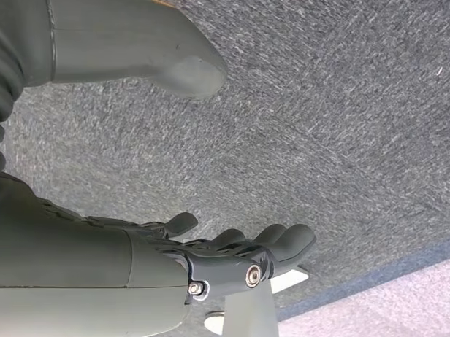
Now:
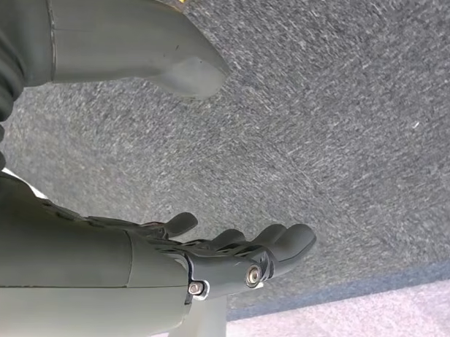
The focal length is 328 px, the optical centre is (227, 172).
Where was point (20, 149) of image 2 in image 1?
[47, 180]
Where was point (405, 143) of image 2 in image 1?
[430, 94]
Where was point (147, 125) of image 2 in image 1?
[162, 131]
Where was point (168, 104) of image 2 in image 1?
[178, 105]
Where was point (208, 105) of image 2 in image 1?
[218, 97]
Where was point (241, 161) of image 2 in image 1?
[261, 149]
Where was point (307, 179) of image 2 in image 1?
[333, 155]
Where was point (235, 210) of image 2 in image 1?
[265, 202]
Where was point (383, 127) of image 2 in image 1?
[404, 81]
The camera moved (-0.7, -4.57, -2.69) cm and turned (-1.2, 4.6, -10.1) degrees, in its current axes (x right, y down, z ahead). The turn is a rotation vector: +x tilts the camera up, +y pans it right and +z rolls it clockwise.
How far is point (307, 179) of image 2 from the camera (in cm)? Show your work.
Same point in image 1: (333, 155)
Lens distortion: small
Without the rotation = (333, 155) rotated by (1.2, -4.6, 10.1) degrees = (307, 165)
Disparity in y = 165 - 179 = -14 px
Pixels from centre = 165 - 172 = -7 px
Depth = (focal length * move down - pixels from centre * move ahead) / disparity = (328 * (-4.57) - (-7) * (-2.69)) / (-14) = (-1498.96 - 18.83) / (-14) = -1517.79 / (-14) = 108.4 cm
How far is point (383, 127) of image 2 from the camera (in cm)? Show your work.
Same point in image 1: (404, 81)
Lens distortion: small
Without the rotation = (404, 81) rotated by (1.2, -4.6, 10.1) degrees = (385, 107)
Disparity in y = 107 - 127 = -20 px
Pixels from centre = 107 - 172 = -65 px
Depth = (focal length * move down - pixels from centre * move ahead) / disparity = (328 * (-4.57) - (-65) * (-2.69)) / (-20) = (-1498.96 - 174.85) / (-20) = -1673.81 / (-20) = 83.7 cm
